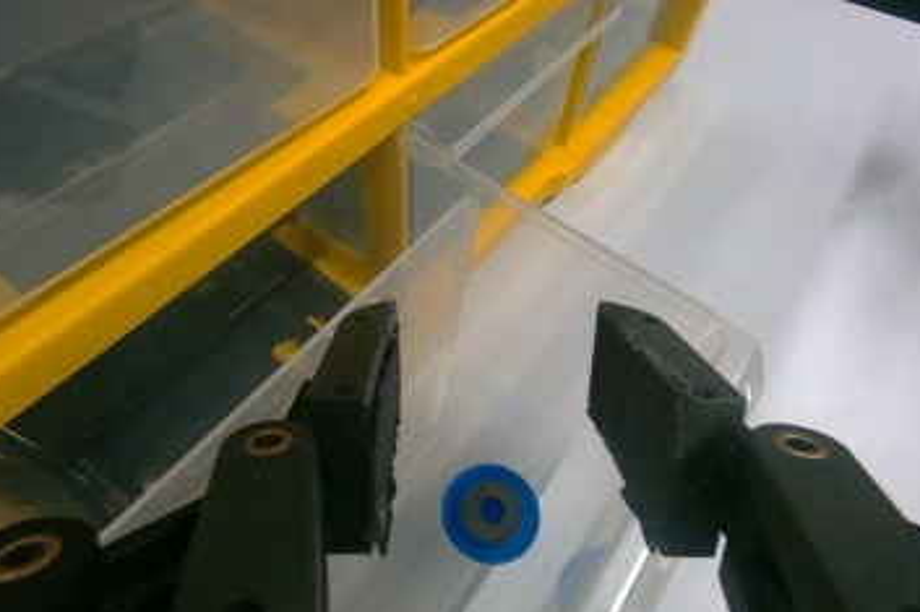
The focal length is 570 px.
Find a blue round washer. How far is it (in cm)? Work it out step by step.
Position in the image: (491, 527)
Edges: (489, 464), (489, 563)
Span in pixels = 563 − 464 = 99 px
Physical span ≈ 2.8 cm
Distance = focal length × physical span / span in pixels = 570 × 2.8 / 99 = 16.1 cm
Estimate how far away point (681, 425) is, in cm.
6.9
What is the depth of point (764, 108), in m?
0.347
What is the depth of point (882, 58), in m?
0.385
